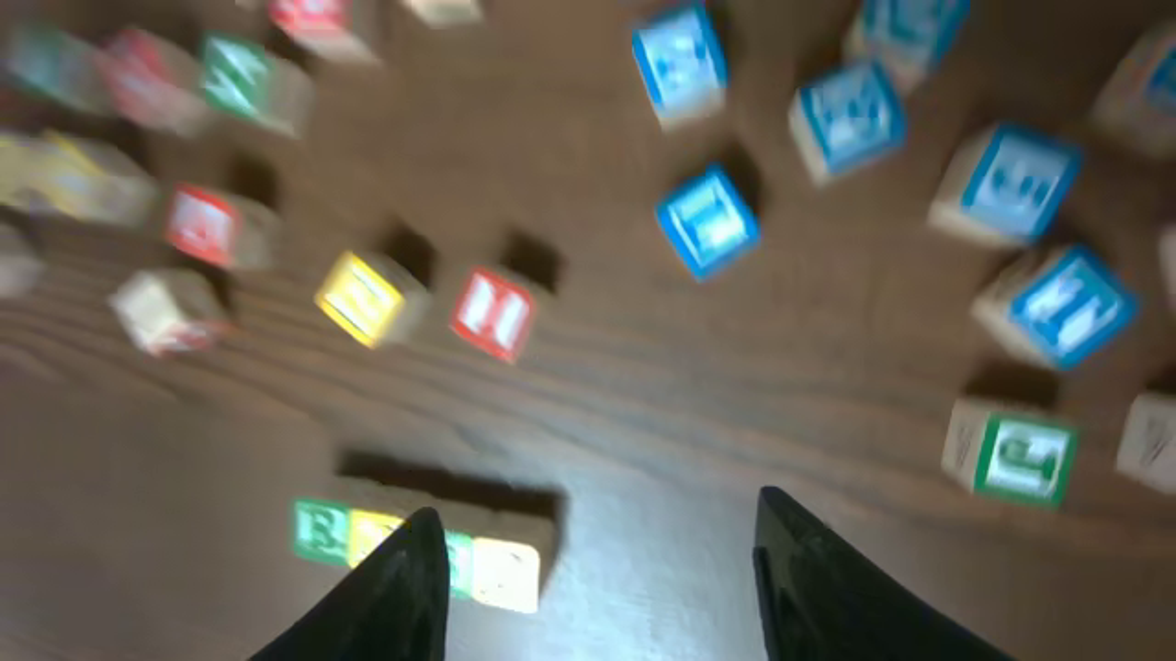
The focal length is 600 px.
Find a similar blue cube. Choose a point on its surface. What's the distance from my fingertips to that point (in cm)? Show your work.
Where the fingertips would meet: at (580, 546), depth ≈ 9.5 cm
Similar blue cube: at (704, 213), depth ≈ 23.0 cm
Ahead = object depth - fingertip depth = 23.0 - 9.5 = 13.5 cm
Right of the fingertips ≈ 4.7 cm
Down from the fingertips ≈ -7.9 cm
Straight-line distance = √(ahead² + right² + down²) = √(13.5² + 4.7² + (-7.9)²) = 16.3 cm
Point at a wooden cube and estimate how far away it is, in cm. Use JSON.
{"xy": [1011, 450], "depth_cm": 21.7}
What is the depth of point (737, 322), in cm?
26.2
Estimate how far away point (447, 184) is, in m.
0.283
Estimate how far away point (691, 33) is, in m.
0.225
